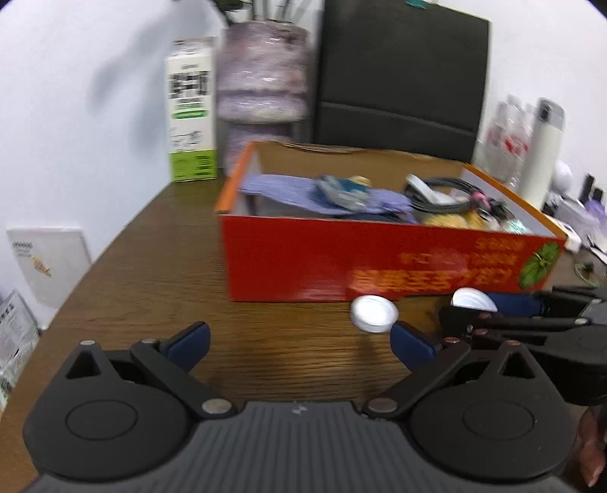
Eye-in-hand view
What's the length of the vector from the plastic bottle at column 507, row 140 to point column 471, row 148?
Approximately 0.153 m.
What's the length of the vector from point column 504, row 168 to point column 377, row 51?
Approximately 0.309 m.
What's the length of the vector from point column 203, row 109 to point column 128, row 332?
Approximately 0.330 m.
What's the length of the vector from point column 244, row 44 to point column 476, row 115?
Approximately 0.351 m.
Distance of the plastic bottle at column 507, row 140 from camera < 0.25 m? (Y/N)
N.
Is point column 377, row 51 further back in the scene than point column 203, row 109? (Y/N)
N.
